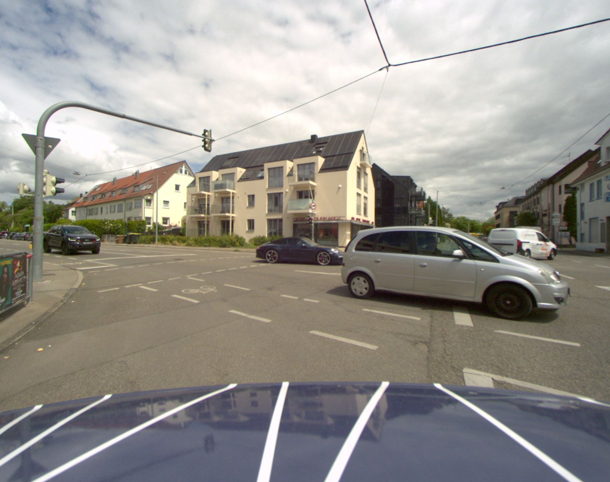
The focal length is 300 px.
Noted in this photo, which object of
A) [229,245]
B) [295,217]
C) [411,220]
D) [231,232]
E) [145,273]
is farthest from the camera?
[411,220]

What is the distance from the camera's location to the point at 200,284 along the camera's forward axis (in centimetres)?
887

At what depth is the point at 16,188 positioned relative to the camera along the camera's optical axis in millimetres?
7182

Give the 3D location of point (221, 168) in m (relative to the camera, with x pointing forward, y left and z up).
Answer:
(37.96, 11.08, 9.52)

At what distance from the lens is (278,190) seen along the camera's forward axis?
31.2 meters

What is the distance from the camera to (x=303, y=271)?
12017 millimetres

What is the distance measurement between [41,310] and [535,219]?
218ft

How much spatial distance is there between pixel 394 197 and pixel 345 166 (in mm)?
17467

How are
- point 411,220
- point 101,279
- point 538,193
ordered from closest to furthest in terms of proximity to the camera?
point 101,279
point 411,220
point 538,193

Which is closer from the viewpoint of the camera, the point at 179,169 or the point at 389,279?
the point at 389,279

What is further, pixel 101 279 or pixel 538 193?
pixel 538 193

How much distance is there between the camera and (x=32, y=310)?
557 centimetres

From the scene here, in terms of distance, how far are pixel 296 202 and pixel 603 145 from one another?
1119 inches

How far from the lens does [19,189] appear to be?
286 inches

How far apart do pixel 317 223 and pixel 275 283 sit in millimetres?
19785

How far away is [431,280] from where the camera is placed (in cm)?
566

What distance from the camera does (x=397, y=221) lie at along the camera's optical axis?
142ft

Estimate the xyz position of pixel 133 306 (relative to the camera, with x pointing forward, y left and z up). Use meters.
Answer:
(6.29, 3.79, -1.43)

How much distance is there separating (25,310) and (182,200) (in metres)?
47.7

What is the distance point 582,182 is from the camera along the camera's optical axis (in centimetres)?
3189

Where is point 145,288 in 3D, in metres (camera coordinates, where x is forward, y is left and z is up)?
(8.18, 4.58, -1.34)

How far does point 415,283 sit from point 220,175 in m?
32.7

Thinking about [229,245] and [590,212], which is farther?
[590,212]
